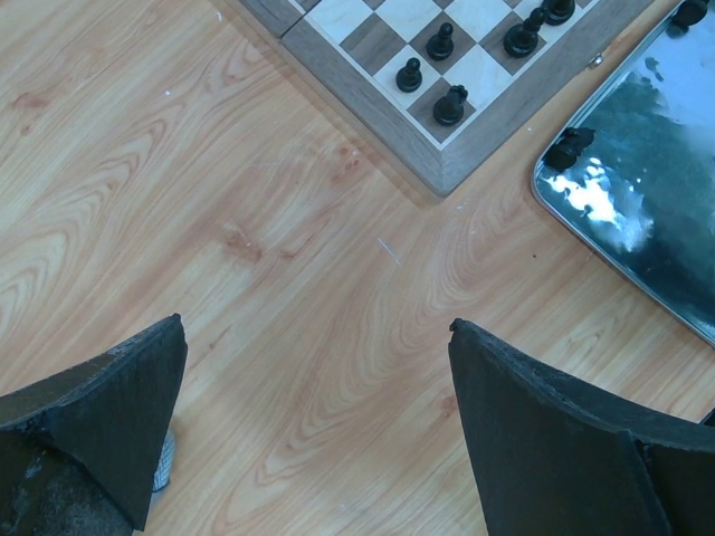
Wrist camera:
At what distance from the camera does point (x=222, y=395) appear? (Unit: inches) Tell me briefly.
Measured from the camera, point (x=222, y=395) is 12.0 inches away.

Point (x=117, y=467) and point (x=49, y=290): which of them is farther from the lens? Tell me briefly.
Of point (x=117, y=467) and point (x=49, y=290), the camera is farther from point (x=49, y=290).

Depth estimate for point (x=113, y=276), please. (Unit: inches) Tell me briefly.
Point (x=113, y=276) is at a depth of 12.2 inches.

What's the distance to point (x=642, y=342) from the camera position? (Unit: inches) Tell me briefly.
The depth of point (x=642, y=342) is 12.4 inches.

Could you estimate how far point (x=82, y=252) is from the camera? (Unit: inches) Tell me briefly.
From the viewpoint of this photo, point (x=82, y=252) is 12.2 inches away.

